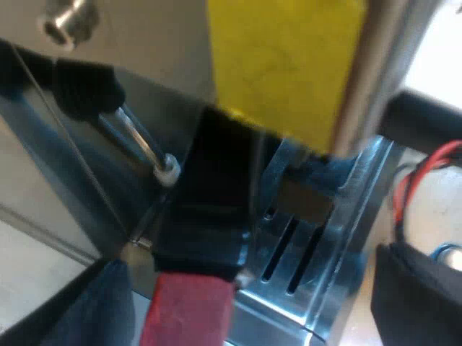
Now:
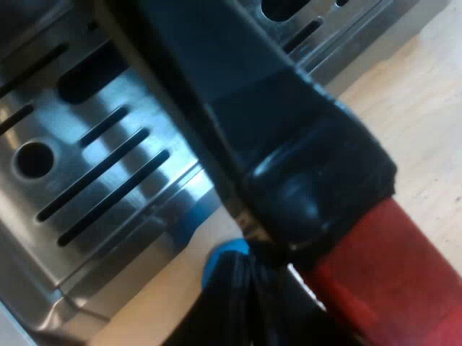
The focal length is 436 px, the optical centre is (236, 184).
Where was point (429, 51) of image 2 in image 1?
out of view
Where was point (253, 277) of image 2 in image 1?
on the gripper
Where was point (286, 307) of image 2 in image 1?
on the gripper
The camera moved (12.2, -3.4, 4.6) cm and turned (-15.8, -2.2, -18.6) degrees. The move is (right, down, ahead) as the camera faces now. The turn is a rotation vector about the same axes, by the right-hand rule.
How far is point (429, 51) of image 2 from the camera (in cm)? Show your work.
Match in image 1: out of view, so can't triangulate
Depth by eye ≈ 31.4 cm
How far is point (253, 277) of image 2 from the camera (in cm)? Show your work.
Match in image 1: it moves with the camera, so can't triangulate
Depth by eye ≈ 9.9 cm
